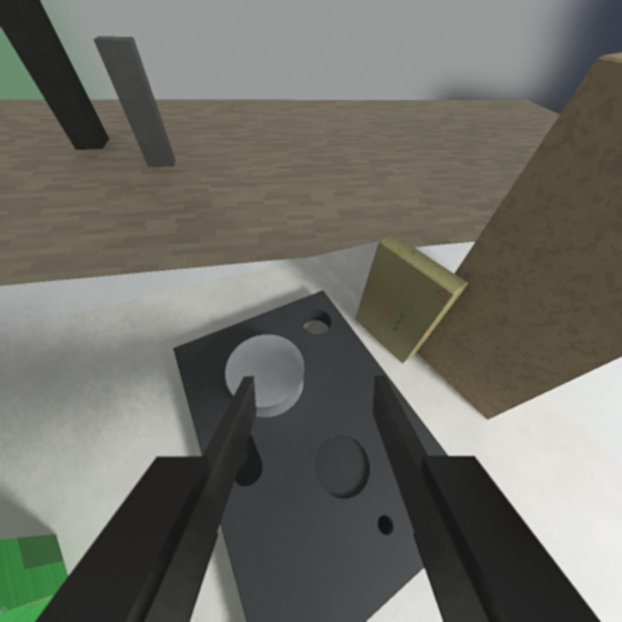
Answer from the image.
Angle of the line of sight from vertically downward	38°
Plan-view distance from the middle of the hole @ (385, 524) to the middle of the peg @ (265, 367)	11.1 cm
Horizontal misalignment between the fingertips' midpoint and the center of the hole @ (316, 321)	8.3 cm
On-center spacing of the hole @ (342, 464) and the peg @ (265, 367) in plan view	7.5 cm
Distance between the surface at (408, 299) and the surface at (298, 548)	16.0 cm
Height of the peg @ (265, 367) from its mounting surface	2.2 cm
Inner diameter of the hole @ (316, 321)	2.6 cm
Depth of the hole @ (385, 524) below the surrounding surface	0.8 cm
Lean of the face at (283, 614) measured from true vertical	90°
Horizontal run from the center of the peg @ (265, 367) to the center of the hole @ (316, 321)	6.6 cm
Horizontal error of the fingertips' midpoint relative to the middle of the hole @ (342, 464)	3.3 cm
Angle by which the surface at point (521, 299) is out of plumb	0°
